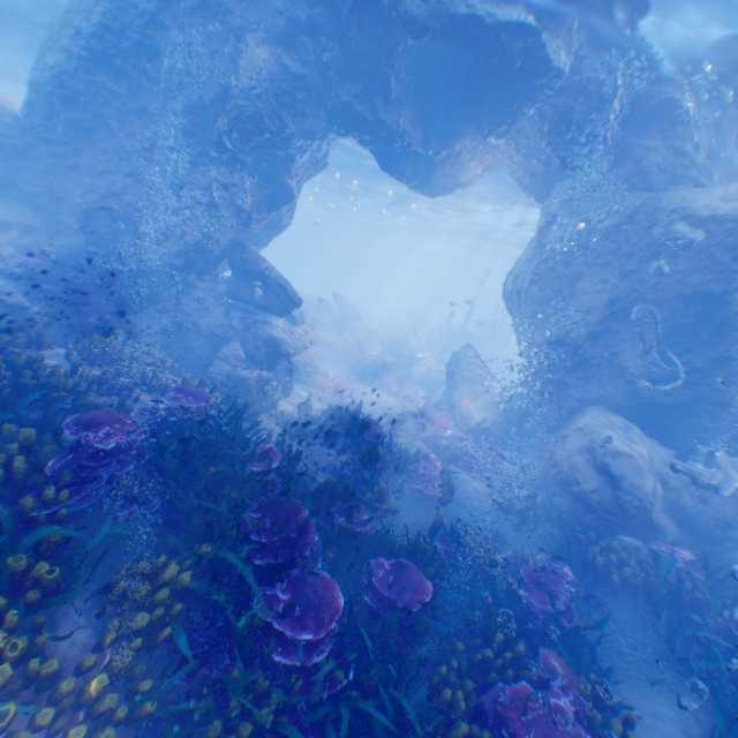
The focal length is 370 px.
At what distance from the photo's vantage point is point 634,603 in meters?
7.98

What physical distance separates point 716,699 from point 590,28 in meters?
14.1

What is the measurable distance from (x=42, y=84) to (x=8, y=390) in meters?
12.0

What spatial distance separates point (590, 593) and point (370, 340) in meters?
20.4

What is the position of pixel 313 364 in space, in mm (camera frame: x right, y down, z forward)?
(-2676, -193, 17656)

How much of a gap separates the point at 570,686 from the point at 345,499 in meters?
4.72

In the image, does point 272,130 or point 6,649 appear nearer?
point 6,649

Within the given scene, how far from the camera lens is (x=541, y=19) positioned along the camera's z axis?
927 cm

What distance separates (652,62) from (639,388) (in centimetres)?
897

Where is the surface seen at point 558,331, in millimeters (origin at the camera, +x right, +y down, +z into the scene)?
(6209, -1227, 12078)

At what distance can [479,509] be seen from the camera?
10.4m

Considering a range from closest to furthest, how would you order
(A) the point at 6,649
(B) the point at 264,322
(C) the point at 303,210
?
1. (A) the point at 6,649
2. (B) the point at 264,322
3. (C) the point at 303,210

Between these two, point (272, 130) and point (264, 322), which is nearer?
point (272, 130)

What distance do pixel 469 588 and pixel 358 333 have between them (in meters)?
20.0

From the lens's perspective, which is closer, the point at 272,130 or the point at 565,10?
the point at 565,10

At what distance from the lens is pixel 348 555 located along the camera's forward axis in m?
6.40

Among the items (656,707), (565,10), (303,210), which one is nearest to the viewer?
(656,707)

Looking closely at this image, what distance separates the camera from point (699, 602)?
304 inches

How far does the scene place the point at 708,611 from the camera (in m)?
7.48

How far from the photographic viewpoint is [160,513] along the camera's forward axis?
5.25 meters

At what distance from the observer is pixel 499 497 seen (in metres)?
10.6

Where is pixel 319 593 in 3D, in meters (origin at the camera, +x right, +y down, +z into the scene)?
(-0.66, 3.04, 5.00)

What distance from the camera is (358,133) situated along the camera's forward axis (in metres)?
12.2
